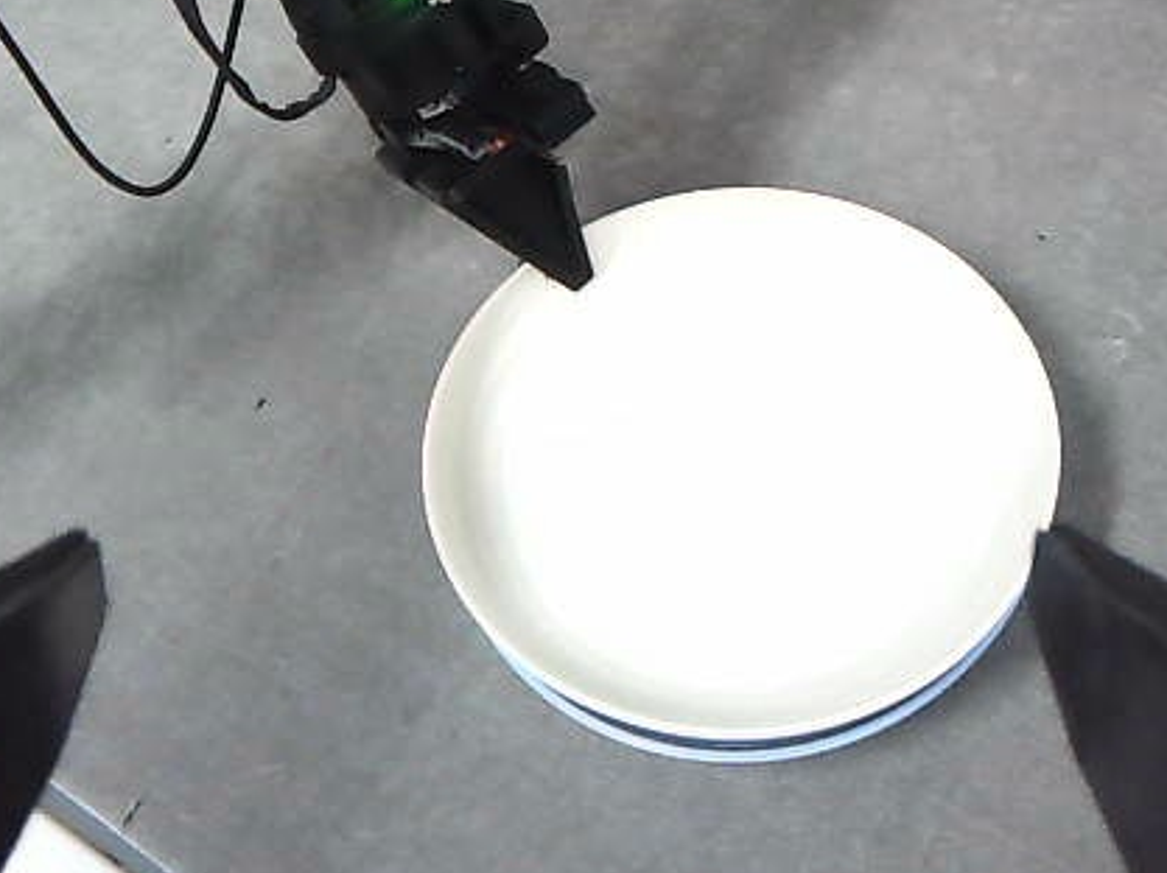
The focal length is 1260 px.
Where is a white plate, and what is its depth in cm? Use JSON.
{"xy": [745, 477], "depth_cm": 42.6}
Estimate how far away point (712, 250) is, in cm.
46.8
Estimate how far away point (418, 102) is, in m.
0.41
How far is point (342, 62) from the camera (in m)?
0.40
